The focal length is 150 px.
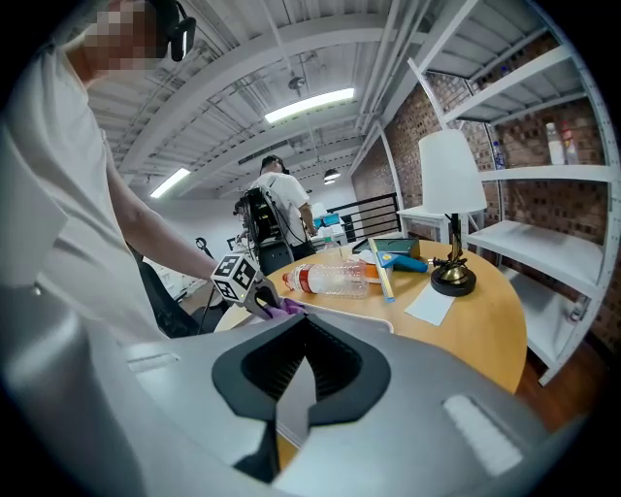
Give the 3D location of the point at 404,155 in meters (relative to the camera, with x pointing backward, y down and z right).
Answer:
(-2.150, -1.606, 1.728)

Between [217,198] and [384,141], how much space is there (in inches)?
194.20

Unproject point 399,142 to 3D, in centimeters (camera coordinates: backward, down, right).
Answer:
(-212.6, -188.0, 166.3)

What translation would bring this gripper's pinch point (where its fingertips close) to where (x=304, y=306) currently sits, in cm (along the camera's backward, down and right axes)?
(-29.8, 12.7, -0.7)

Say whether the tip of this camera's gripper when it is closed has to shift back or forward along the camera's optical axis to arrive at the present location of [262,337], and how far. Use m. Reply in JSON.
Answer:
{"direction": "back", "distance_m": 0.036}

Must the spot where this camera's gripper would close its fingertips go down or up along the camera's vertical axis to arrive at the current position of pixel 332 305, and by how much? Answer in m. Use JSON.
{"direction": "down", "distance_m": 0.129}

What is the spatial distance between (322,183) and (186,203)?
4.192 metres

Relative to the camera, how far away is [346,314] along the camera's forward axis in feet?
1.041

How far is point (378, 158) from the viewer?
9.907 ft

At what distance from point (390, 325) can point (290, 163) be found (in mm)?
4405

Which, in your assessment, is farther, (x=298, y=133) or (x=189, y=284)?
(x=189, y=284)

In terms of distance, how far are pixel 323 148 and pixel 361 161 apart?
127.6 cm

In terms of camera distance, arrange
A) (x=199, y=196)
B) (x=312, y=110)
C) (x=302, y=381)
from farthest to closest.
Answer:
(x=199, y=196), (x=312, y=110), (x=302, y=381)

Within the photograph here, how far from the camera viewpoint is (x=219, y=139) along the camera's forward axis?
2163 millimetres

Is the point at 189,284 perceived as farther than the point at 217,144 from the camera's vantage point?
Yes

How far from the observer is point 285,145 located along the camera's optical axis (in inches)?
119.80

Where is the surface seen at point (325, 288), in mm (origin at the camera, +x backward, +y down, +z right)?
(-457, 143, 53)

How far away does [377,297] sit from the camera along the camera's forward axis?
38.2cm

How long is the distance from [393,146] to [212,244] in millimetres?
5079

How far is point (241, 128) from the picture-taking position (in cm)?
212.6

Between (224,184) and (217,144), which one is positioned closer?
(217,144)

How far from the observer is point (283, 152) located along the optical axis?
342.4 centimetres

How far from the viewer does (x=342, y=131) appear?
10.115ft

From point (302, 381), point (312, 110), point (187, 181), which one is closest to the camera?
point (302, 381)

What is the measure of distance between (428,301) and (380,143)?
361.9cm

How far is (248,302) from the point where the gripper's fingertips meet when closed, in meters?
0.253

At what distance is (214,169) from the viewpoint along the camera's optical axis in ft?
8.926
